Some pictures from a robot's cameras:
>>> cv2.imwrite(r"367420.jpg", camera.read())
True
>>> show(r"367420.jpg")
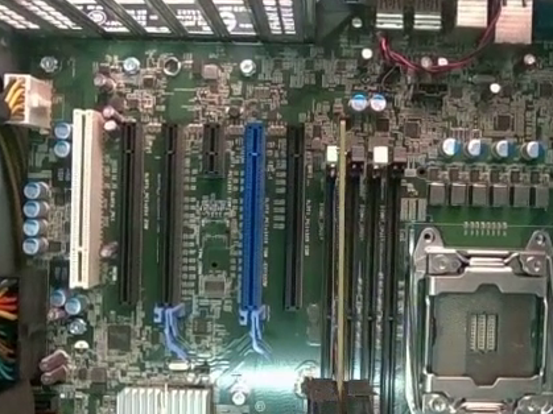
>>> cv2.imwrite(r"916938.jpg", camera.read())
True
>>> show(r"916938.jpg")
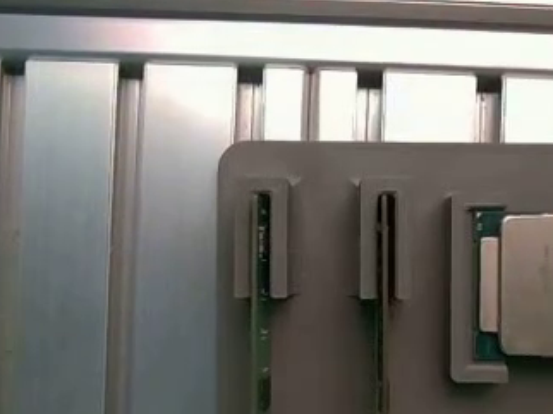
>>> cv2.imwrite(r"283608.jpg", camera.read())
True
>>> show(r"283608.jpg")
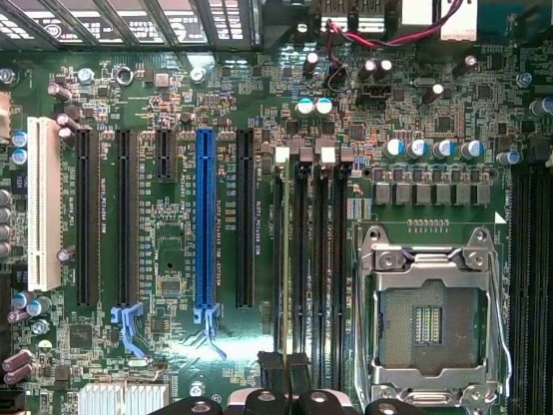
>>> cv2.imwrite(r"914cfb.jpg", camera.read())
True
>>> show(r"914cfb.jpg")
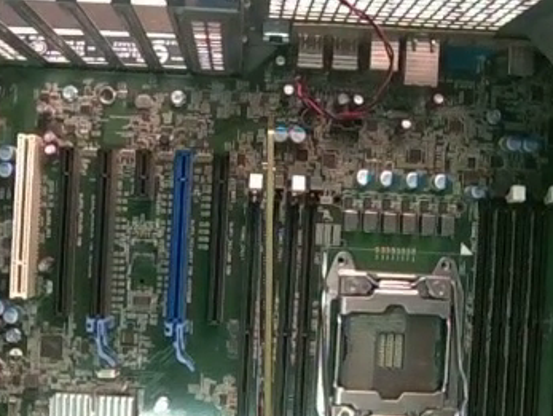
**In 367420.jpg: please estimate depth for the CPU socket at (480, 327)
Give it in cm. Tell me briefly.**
The depth is 25.5 centimeters.

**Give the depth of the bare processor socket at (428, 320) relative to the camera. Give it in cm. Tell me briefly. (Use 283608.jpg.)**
That's 20.7 centimeters.

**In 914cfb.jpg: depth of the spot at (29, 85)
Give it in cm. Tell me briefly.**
That's 33.6 centimeters.

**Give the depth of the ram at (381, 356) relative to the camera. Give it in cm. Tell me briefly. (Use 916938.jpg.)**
That's 19.6 centimeters.

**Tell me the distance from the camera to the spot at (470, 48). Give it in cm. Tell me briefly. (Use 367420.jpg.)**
25.5 centimeters from the camera.

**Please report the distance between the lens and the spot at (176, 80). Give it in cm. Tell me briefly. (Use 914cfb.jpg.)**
Close to 34.1 centimeters.

